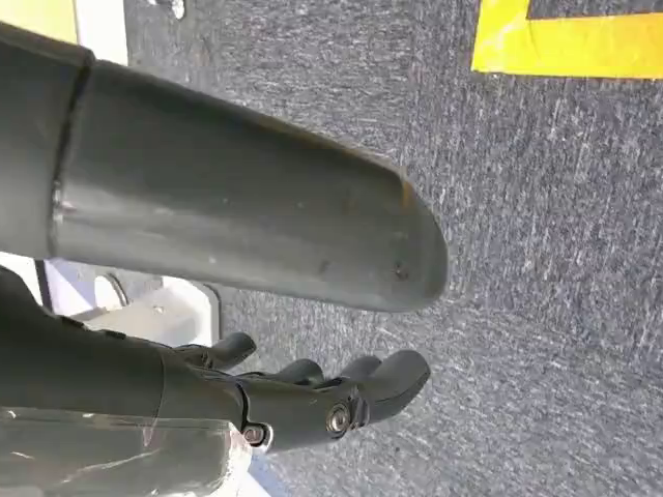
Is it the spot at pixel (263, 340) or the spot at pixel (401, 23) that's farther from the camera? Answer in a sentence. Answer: The spot at pixel (263, 340) lies farther out.
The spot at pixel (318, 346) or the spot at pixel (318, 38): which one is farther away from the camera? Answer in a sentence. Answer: The spot at pixel (318, 346) is further away.
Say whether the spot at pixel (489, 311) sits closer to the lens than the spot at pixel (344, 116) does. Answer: yes
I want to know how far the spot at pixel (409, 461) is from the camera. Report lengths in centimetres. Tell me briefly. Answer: About 87.0 cm from the camera.
